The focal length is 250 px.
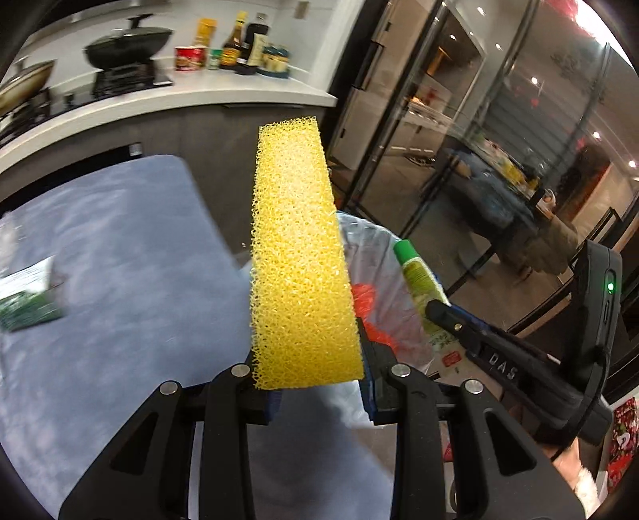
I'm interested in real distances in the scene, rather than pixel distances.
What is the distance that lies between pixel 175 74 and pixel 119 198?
689 mm

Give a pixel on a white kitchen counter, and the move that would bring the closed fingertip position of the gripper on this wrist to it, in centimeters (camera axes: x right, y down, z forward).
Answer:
[160,108], offset (-38.9, -40.3, 28.8)

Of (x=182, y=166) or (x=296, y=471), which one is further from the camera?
(x=182, y=166)

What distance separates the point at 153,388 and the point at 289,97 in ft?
2.575

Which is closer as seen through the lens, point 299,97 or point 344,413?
point 344,413

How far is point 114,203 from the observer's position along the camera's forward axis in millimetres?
246

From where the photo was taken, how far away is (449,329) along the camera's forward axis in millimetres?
159

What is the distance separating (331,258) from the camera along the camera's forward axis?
0.075 meters

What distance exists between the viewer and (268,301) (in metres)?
0.069

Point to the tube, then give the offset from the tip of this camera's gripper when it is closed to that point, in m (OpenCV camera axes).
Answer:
[419,280], offset (0.090, -0.016, 0.078)

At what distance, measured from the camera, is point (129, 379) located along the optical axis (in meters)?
0.141

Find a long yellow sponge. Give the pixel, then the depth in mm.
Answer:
[298,256], 75 mm

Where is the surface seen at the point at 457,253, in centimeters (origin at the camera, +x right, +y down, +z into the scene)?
(44.9, -2.4, 71.8)

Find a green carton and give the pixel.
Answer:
(28, 308)

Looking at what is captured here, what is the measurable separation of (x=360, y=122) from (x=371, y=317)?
0.747m

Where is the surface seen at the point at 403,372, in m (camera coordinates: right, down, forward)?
(0.028, 0.038, 0.073)

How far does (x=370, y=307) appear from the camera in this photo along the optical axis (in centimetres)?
40.7

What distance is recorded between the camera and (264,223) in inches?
3.20

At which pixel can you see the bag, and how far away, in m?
[383, 304], 0.416 m

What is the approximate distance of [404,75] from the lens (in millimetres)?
555

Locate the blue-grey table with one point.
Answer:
(120, 256)

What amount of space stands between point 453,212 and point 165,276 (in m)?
0.779

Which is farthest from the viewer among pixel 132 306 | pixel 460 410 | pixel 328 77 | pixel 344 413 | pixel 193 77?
pixel 328 77
